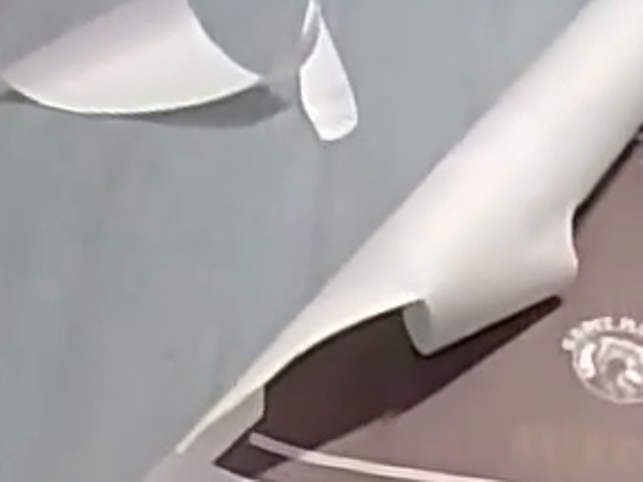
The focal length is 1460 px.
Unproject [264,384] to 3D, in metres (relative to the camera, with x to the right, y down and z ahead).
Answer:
(-0.032, 0.081, 0.818)

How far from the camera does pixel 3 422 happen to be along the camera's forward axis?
94.1cm

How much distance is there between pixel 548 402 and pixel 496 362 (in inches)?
1.58

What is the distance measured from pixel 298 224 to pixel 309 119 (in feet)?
0.279

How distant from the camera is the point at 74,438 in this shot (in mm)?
935

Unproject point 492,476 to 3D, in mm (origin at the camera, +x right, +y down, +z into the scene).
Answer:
(99, 138, 865)

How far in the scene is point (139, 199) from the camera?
3.324 feet

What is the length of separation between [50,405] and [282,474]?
0.179m

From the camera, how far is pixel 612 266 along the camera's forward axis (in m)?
0.977

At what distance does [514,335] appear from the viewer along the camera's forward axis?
93.4 centimetres

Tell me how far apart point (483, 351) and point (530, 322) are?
1.61 inches

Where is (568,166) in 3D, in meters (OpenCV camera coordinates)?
(0.160, -0.049, 0.966)

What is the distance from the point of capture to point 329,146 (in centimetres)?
105.2

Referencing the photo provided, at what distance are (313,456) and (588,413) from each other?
0.174m

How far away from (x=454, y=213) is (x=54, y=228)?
28.1 cm

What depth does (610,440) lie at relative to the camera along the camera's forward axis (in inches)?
35.17

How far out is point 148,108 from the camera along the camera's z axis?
105.6cm

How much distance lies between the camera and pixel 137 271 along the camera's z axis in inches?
38.54
